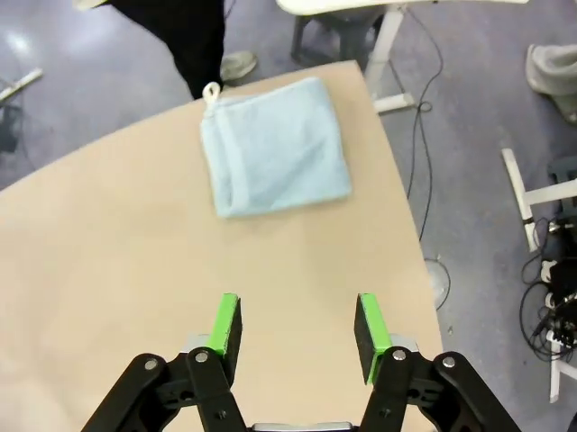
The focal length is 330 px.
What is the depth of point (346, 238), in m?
0.435
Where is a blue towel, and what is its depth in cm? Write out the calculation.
Pixel: (273, 150)
Edges: (205, 154), (338, 128)
Size in pixels = sqrt((338 - 205)**2 + (154 - 128)**2) = 136 px
True size ~ 18.5 cm
Depth = focal length * true size / size in pixels = 330 * 18.5 / 136 = 44.9 cm
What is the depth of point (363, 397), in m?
0.418
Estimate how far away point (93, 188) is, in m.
0.459
